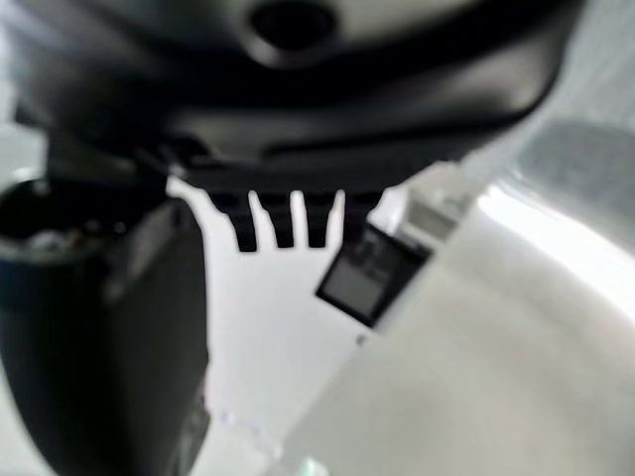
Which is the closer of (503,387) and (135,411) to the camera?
(135,411)

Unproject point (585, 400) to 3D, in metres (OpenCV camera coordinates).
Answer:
(0.176, 0.099, 0.192)

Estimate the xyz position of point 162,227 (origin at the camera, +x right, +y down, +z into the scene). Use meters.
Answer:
(-0.037, -0.005, 0.072)

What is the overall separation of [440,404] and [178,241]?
11.71 inches

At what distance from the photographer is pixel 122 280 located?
0.065 metres

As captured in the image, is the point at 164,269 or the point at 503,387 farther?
the point at 503,387

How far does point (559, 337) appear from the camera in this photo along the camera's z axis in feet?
0.736

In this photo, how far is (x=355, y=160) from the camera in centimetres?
6.4

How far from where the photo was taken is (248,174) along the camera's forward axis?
6.9 cm

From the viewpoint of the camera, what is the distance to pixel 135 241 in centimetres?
6.7

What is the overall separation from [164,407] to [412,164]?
0.307ft

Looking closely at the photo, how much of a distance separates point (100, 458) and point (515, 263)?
0.328 meters

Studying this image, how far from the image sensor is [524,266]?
277 mm

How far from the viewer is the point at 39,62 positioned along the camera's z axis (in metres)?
0.047

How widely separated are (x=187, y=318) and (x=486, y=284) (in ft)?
1.006

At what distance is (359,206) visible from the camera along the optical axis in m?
0.113

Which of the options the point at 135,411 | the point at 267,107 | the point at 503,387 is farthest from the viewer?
the point at 503,387

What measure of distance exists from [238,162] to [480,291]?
31.6 centimetres

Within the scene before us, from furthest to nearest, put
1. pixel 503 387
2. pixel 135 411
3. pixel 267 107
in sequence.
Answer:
pixel 503 387 → pixel 135 411 → pixel 267 107

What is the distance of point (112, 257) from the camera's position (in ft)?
0.206

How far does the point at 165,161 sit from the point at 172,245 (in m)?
0.022

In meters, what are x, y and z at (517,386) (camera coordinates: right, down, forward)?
(0.154, 0.106, 0.228)
